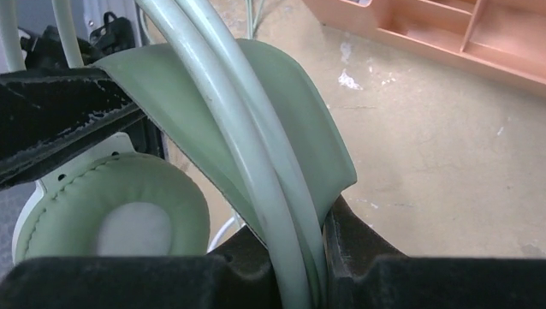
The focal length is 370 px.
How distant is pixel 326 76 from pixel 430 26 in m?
0.119

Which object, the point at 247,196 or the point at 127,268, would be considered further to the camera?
the point at 247,196

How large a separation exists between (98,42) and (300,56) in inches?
11.86

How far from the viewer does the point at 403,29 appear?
1.188 feet

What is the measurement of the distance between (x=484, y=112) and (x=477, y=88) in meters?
0.025

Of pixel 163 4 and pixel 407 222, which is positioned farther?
pixel 407 222

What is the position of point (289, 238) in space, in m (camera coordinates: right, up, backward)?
(0.004, -0.017, -0.075)

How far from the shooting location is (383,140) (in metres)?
0.377

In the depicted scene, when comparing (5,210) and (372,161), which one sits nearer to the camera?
(372,161)

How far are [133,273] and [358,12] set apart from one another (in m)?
0.334

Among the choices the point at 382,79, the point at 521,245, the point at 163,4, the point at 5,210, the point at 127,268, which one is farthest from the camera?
the point at 5,210

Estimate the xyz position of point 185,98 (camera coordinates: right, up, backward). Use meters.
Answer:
(-0.020, 0.013, -0.090)

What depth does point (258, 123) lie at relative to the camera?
0.082 metres

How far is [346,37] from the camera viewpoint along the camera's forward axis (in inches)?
15.87

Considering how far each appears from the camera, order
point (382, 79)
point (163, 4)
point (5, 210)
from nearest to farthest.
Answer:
point (163, 4) → point (382, 79) → point (5, 210)

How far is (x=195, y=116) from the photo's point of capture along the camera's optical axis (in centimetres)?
8.8

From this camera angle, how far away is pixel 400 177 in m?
0.366

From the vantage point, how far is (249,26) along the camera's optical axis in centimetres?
45.7

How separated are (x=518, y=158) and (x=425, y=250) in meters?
0.122

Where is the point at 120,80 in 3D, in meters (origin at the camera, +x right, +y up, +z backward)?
(-0.036, 0.018, -0.091)

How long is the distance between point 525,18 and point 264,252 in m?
0.345

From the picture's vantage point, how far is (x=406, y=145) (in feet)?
1.201

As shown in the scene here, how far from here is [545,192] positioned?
1.010 feet
